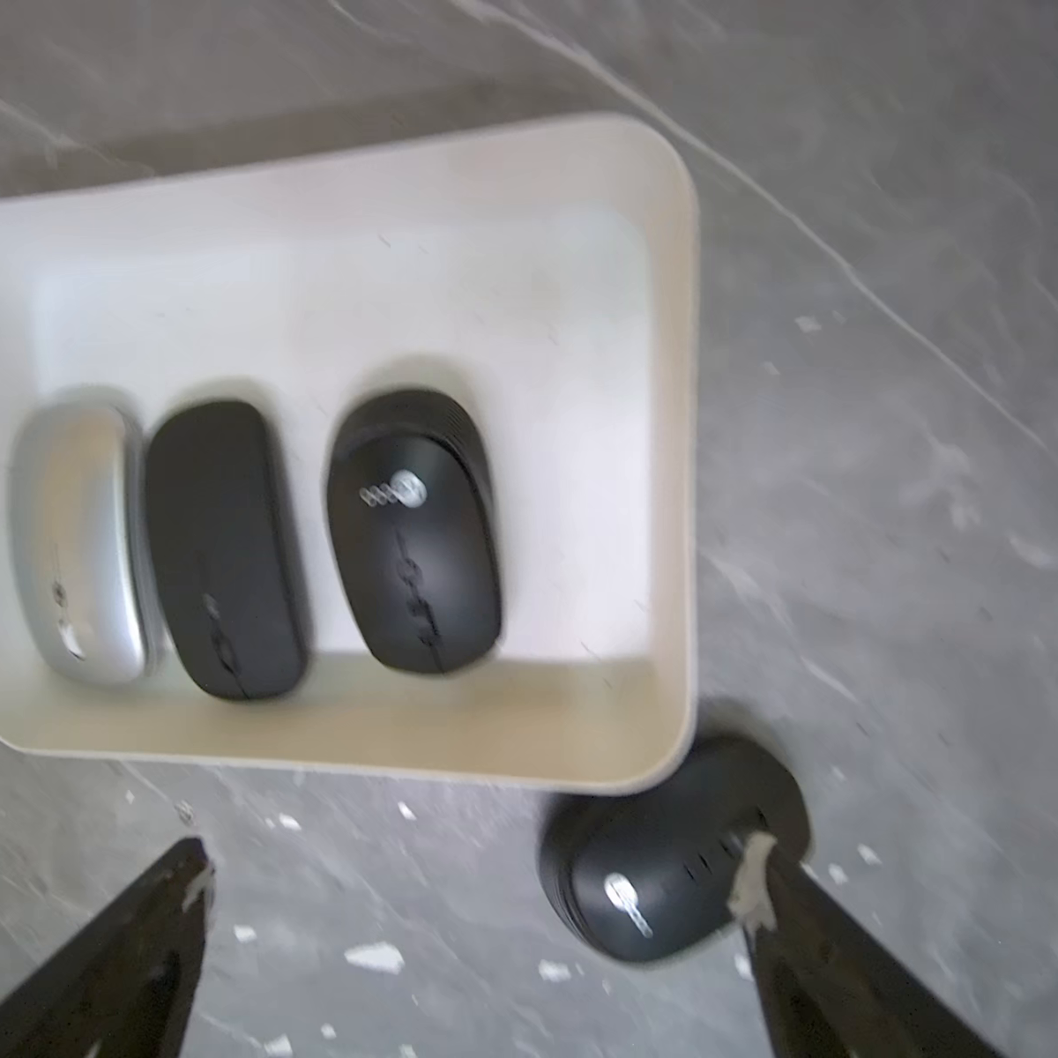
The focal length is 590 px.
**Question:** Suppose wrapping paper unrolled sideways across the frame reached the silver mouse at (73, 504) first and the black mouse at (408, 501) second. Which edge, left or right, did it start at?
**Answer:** Left

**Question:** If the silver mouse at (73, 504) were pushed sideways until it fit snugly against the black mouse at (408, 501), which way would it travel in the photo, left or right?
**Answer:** Right

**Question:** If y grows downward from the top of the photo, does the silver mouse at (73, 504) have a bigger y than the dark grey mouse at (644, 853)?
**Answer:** No

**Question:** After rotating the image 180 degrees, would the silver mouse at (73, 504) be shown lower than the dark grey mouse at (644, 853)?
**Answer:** Yes

